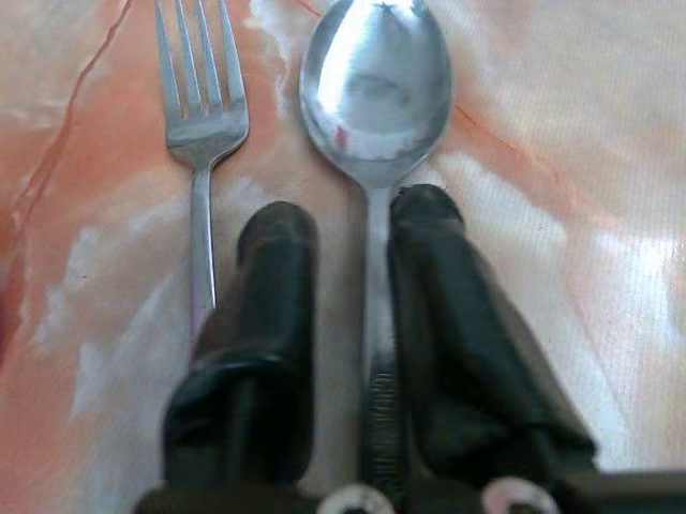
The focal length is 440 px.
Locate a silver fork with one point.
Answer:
(202, 119)

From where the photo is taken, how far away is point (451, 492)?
0.096m

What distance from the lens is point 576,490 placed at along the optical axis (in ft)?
0.300

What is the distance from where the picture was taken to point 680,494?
8.9 cm

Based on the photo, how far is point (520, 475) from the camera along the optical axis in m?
0.103

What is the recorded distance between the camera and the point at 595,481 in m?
0.094

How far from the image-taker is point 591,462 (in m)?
0.105

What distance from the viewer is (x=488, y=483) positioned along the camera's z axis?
11.3 centimetres

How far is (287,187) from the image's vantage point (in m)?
0.113
